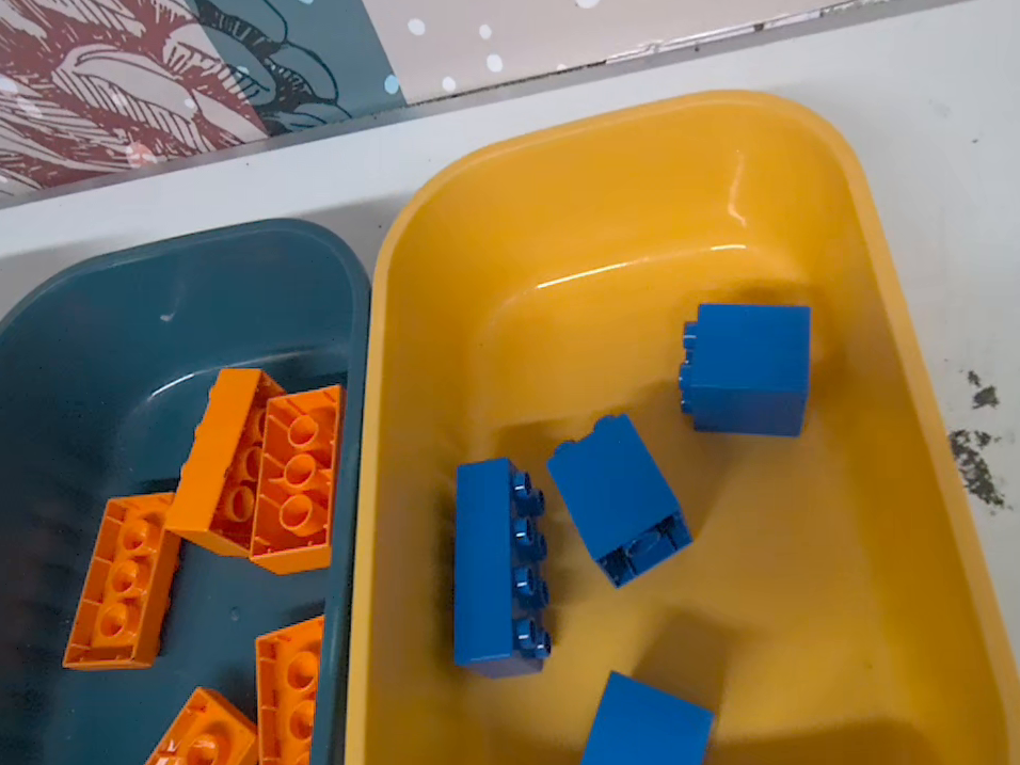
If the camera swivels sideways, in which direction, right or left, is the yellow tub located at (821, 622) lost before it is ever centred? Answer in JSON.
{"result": "left"}

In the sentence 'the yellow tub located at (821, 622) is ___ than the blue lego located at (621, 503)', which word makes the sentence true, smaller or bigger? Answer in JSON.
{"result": "bigger"}

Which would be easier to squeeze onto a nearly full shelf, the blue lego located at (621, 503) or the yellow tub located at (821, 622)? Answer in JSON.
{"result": "the blue lego"}

